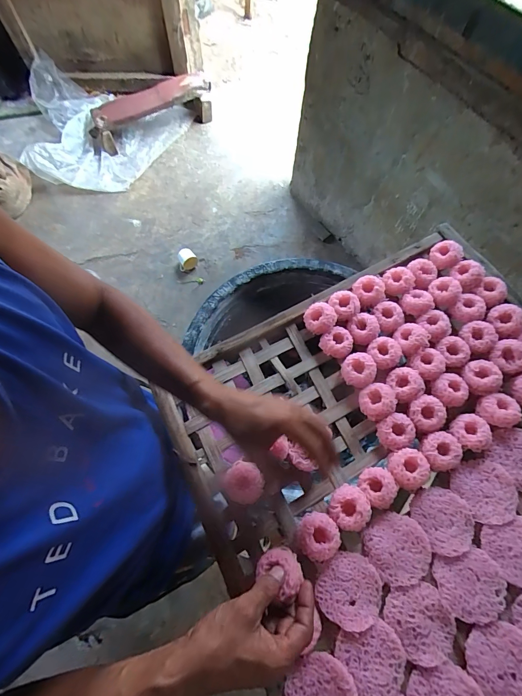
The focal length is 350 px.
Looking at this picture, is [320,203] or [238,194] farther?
[238,194]

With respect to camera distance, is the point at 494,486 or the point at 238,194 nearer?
the point at 494,486

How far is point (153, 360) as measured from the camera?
42.3 centimetres

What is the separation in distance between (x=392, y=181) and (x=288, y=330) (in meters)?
0.909

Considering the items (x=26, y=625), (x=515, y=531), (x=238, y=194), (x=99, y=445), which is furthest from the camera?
(x=238, y=194)

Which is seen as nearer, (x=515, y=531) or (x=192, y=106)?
(x=515, y=531)

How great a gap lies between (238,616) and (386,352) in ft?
1.252

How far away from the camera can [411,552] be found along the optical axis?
0.428 m

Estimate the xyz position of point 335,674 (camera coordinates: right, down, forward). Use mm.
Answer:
(82, 361, 382)

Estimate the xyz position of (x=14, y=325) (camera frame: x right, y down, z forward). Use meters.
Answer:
(-0.171, -0.016, 0.240)

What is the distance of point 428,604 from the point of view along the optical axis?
0.405 meters

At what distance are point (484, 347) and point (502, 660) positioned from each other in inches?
15.03

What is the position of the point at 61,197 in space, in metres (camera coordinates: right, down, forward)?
(-1.034, -0.782, 1.796)

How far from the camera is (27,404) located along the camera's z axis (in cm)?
23.8

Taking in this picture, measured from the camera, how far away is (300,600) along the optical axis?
0.365 metres

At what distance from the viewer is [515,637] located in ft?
1.267

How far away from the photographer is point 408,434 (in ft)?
1.578

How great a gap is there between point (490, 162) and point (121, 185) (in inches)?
66.55

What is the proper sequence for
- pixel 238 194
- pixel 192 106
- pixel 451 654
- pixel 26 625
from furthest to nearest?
pixel 192 106 → pixel 238 194 → pixel 451 654 → pixel 26 625

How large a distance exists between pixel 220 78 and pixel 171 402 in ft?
8.655

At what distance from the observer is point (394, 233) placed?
51.39 inches

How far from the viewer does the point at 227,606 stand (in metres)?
0.331

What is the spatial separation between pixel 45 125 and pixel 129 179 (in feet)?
2.320
